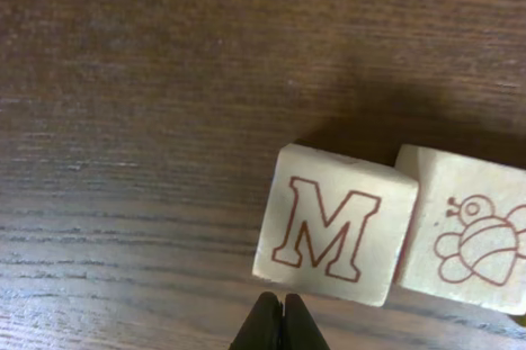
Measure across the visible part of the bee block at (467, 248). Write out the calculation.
Actual span ≈ 3.0 cm
Edges: (455, 299), (488, 162)
Span in pixels = √((488 - 455)² + (299 - 162)²) = 141 px
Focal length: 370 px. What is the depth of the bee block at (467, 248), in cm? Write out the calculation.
Distance from the camera = focal length × actual span / span in pixels = 370 × 3.0 / 141 = 7.9 cm
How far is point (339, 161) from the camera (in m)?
0.079
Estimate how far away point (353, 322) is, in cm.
11.4
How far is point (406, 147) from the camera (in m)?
0.097
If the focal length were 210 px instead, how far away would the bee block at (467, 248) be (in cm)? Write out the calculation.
Distance from the camera = focal length × actual span / span in pixels = 210 × 3.0 / 141 = 4.5 cm
